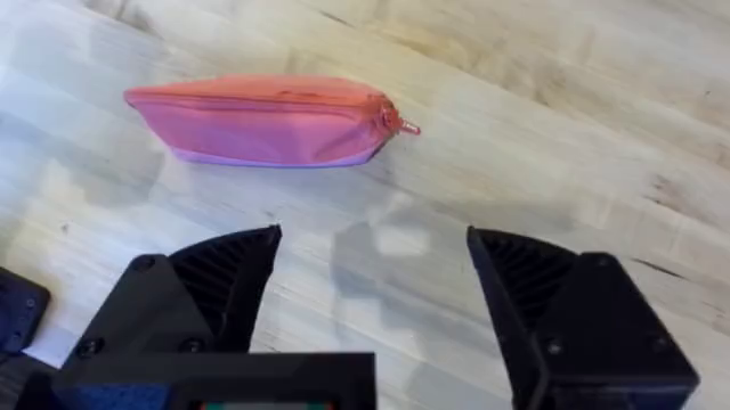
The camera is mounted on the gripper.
Where along the depth axis is the bag at (262,120), counting from the camera in m? A rough figure will do. Tell me briefly.
The bag at (262,120) sits about 0.34 m away.
Depth to the point at (375,178), please. I need it in m. A rough figure will do. Tell me briefly.
0.42 m from the camera.
How far would I have to move to get from the bag at (262,120) to the point at (484,35) in a straight line in m? A rough figure will do. Tell me briefly.
Best guess: 0.24 m.
0.8 m — is the point at (31,141) closer than that to the camera?
Yes
Camera-to-point at (592,114) range in m? A rough figure will do. Tell me briefly.
0.41 m or so.
Tell me the distance between the camera and the point at (484,35). I need it in m. A rough figure will do. Tell me briefly.
Around 0.42 m.
What's the spatial distance between the point at (375,178) and the point at (31,141) in m? A rough figure will do. Tell me briefly.
It comes to 0.37 m.
Please estimate how far the point at (299,294) lies from the point at (436,338). I need it in m. A rough figure will do. Tell me briefly.
Around 0.15 m, point to point.
